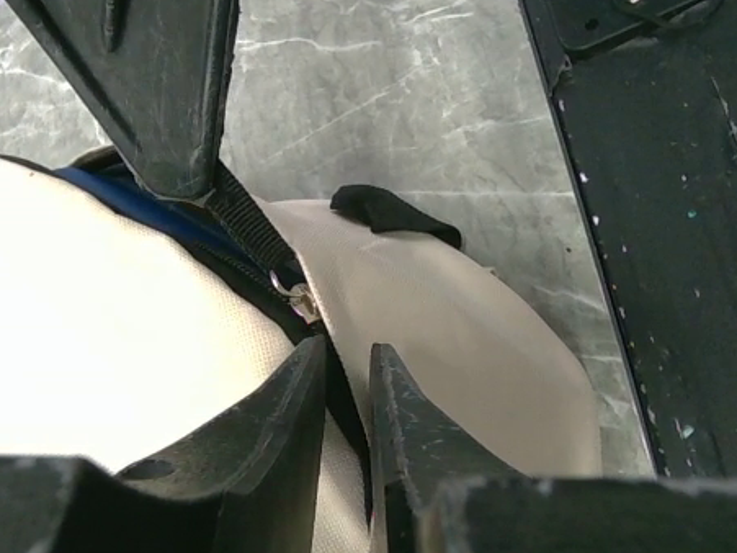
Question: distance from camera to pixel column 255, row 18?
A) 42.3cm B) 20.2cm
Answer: A)

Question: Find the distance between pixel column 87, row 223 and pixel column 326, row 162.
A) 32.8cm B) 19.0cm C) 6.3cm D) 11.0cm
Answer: B)

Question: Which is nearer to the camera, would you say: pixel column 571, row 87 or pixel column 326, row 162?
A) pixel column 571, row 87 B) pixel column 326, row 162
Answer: A)

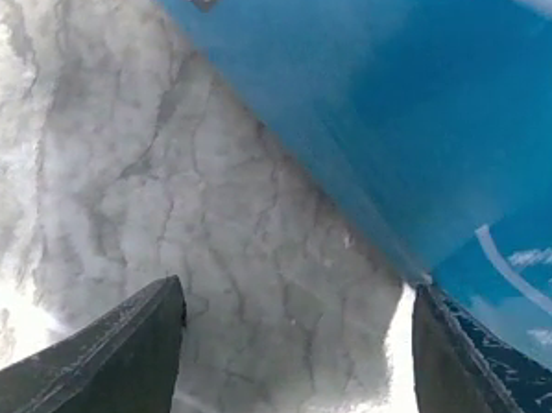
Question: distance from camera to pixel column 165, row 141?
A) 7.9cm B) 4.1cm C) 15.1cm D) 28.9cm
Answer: C)

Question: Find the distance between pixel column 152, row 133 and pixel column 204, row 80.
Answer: 1.5cm

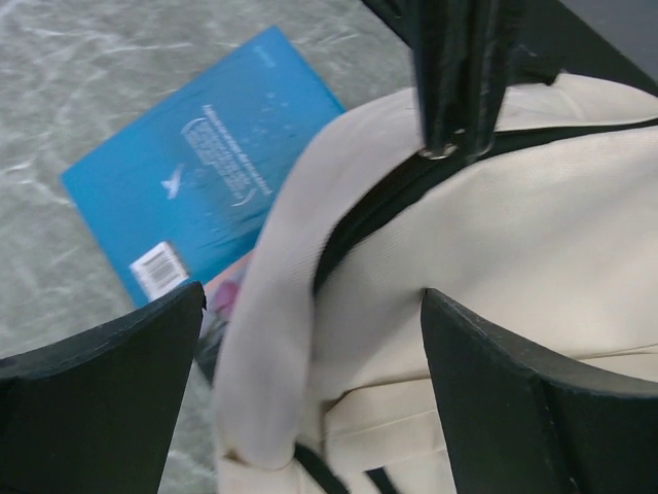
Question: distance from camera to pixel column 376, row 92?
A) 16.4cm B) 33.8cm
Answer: B)

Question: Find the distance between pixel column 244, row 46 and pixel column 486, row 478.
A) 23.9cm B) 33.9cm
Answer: B)

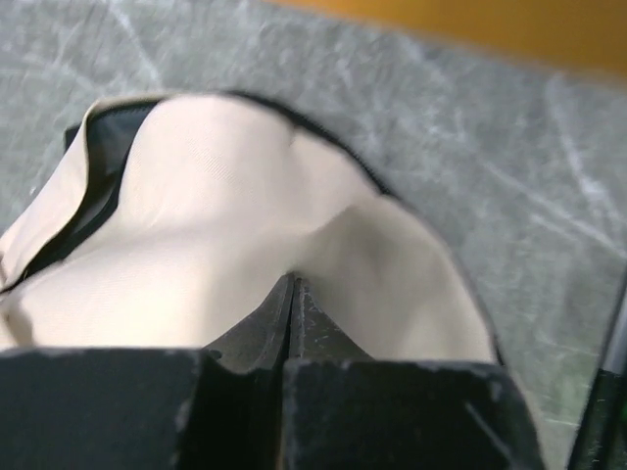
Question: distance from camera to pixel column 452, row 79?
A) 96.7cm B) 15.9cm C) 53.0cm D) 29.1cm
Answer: D)

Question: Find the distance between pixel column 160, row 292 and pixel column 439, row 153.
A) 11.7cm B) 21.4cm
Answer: B)

